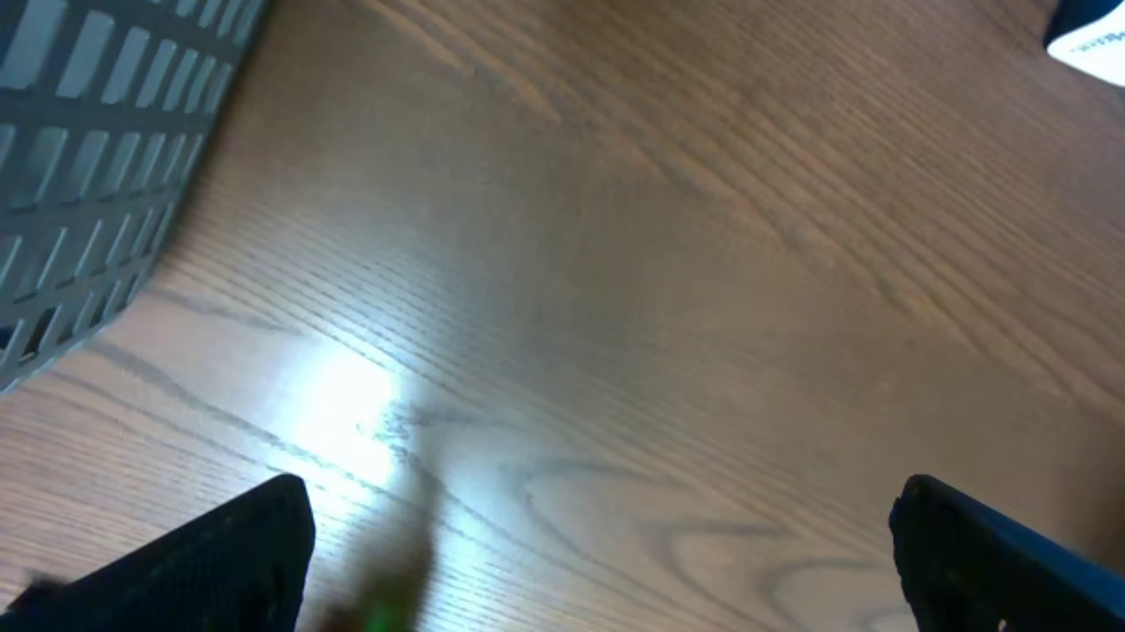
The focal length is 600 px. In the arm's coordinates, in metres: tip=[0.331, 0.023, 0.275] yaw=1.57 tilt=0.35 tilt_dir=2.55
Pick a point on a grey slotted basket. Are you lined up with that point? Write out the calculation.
Grey slotted basket: pixel (125, 36)
Spot straight below the gripper: (503, 276)
Error right in the image ~ -0.126 m
Error up in the image ~ 0.098 m
Image right, in the arm's axes = (cos(yaw), sin(yaw)) = (cos(1.57), sin(1.57)) = (0.001, 1.000)
Image up, in the arm's axes = (-sin(yaw), cos(yaw)) = (-1.000, 0.001)
Move = error right * image right + error up * image up = -0.126 * (0.001, 1.000) + 0.098 * (-1.000, 0.001) = (-0.098, -0.126) m
Target = tip + move = (0.331, 0.023) + (-0.098, -0.126) = (0.233, -0.103) m
Distance to move = sqrt((-0.098)**2 + (-0.126)**2) = 0.160 m
Lined up (within 0.02 m)? 0.160 >= 0.02, so no
